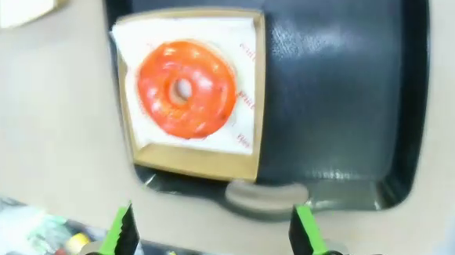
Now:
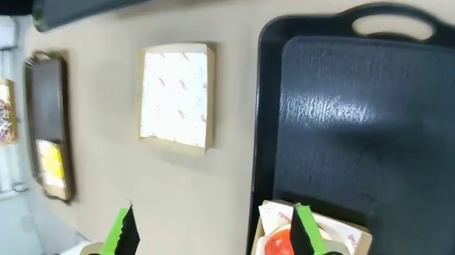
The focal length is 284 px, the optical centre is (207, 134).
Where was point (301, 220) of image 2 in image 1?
on the gripper
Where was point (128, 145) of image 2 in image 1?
[4, 51]
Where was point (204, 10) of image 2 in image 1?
out of view
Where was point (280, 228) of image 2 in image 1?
[146, 49]
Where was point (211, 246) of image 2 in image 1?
[94, 132]
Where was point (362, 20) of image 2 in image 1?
out of view
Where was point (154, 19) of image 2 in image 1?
out of view
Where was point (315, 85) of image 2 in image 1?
out of view
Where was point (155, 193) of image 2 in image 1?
[32, 93]
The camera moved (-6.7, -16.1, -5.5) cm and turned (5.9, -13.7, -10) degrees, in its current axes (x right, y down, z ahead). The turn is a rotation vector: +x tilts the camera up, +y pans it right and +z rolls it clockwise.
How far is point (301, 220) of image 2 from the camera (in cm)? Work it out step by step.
Same point in image 1: it moves with the camera, so can't triangulate
Depth ≈ 11.5 cm
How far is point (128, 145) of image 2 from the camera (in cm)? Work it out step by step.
Same point in image 1: (4, 51)
Lens distortion: too large to triangulate
Depth ≈ 49.9 cm
